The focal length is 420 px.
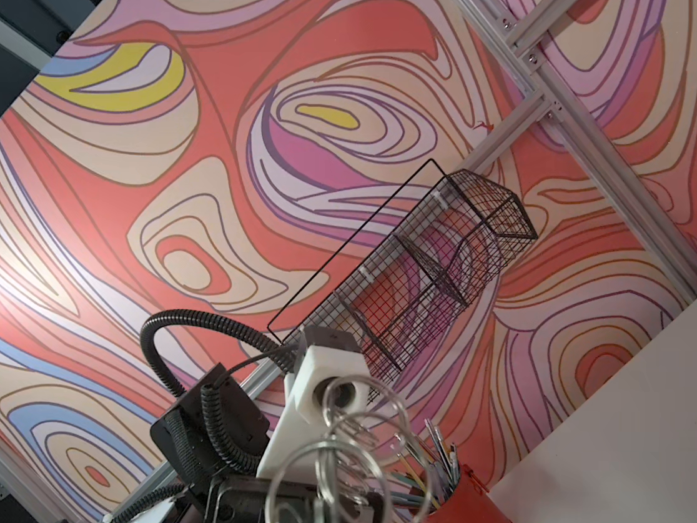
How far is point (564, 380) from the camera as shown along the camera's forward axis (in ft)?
2.38

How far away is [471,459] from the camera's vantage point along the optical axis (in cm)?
71.0

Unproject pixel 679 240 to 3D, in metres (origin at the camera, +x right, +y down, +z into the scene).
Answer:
(0.519, -0.026, 0.707)

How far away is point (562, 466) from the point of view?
0.59 metres

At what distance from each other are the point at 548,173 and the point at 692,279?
10.91 inches

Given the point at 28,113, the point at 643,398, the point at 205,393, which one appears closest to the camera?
the point at 205,393

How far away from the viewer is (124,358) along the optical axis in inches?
25.53

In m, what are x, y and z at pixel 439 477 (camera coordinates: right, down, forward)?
(0.119, 0.267, 0.540)

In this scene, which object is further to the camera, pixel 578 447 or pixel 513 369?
pixel 513 369

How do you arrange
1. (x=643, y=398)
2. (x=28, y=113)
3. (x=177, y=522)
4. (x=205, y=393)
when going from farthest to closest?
1. (x=28, y=113)
2. (x=643, y=398)
3. (x=177, y=522)
4. (x=205, y=393)

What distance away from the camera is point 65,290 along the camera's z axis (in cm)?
64.0

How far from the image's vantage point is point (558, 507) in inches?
21.29

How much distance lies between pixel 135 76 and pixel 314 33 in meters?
0.28

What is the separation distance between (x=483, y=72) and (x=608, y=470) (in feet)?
1.82

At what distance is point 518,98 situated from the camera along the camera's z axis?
0.70 meters

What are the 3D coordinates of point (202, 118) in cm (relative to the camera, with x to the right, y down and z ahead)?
(-22.6, -20.2, 65.4)

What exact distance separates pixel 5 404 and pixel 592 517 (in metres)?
0.87

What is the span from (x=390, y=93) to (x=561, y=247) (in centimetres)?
36.4

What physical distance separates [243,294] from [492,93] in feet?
1.60

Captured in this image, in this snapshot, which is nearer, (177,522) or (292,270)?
(177,522)

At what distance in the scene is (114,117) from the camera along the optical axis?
642 millimetres

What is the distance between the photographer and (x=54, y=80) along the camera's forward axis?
0.64 m
